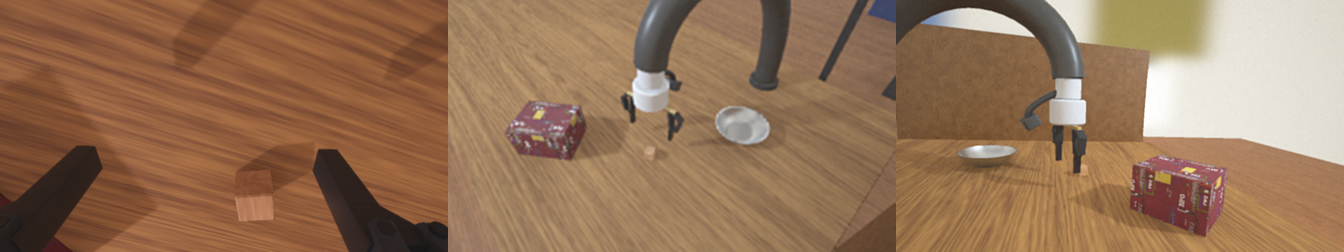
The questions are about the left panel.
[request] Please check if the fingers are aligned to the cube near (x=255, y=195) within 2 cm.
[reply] Nope.
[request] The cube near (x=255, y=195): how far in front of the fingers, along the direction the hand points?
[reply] 1.2 cm.
